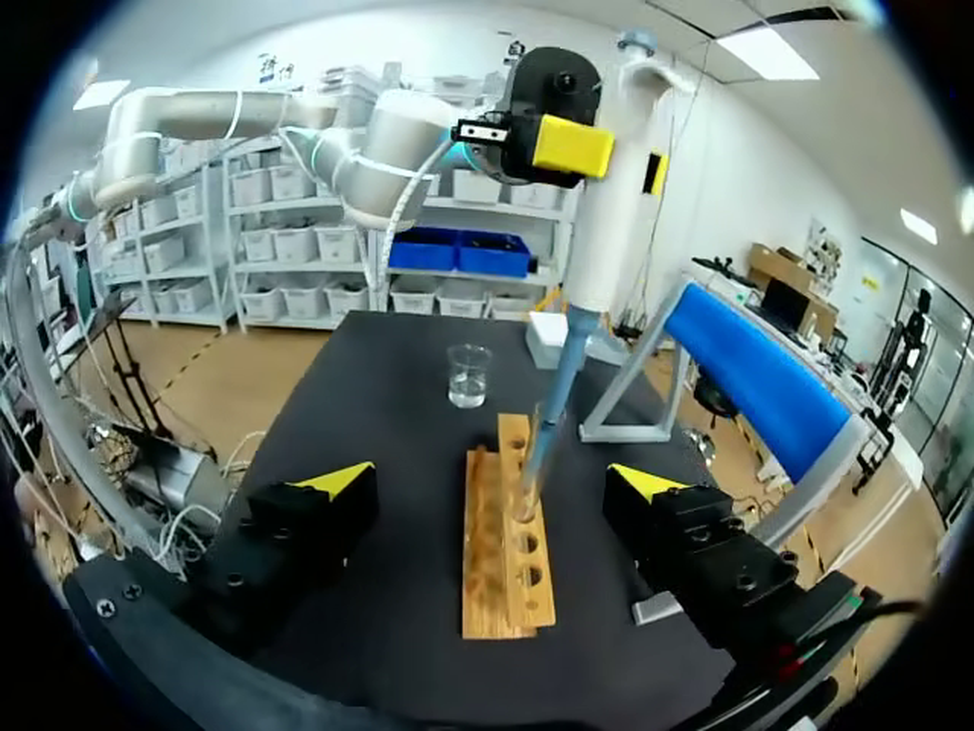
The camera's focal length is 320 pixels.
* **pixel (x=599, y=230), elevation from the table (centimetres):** 32.1
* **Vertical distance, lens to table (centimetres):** 33.6
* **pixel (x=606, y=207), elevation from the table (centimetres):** 33.2
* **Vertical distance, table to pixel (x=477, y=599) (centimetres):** 1.6
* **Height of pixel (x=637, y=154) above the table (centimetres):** 36.0
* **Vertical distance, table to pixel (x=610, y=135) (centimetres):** 36.5
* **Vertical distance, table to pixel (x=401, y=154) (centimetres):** 35.9
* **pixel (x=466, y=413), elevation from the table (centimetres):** 0.0
